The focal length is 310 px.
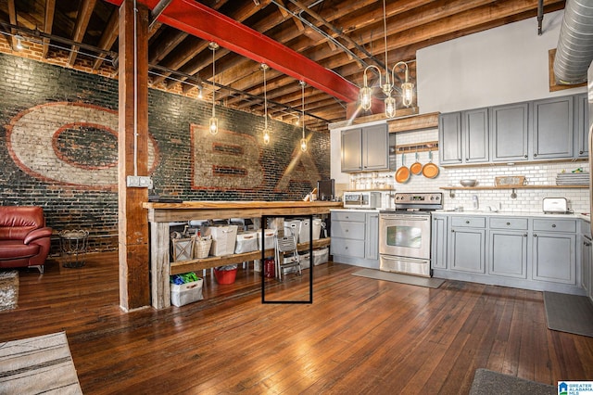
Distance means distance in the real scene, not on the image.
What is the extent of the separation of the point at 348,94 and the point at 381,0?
2.83 metres

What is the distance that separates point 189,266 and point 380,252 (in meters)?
3.11

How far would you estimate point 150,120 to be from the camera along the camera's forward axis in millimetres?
6859

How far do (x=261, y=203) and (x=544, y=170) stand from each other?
4118mm

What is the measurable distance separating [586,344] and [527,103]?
3254 millimetres

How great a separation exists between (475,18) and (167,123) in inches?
243

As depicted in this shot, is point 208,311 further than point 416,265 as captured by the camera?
No

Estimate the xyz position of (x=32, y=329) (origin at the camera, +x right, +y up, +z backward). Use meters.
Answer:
(-2.42, -1.21, -2.88)

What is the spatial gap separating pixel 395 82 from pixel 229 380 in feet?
22.6

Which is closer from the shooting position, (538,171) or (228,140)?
(538,171)

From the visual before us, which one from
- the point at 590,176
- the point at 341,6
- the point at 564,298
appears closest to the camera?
the point at 590,176

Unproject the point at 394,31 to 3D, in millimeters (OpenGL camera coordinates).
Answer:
(1544, 2626, -4949)

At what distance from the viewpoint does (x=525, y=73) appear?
468 cm

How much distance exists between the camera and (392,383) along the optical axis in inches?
81.5

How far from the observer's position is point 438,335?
9.20ft

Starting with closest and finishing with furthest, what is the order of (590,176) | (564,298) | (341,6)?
(590,176), (564,298), (341,6)

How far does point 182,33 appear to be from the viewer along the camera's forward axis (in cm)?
496

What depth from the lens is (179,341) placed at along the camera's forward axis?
2.67 m

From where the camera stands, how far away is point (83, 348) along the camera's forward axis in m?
2.53

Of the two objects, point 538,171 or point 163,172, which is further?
point 163,172

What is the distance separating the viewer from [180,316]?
3.23 m

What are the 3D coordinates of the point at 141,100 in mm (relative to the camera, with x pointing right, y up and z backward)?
(-1742, 1087, -3518)

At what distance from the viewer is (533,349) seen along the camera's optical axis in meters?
2.54
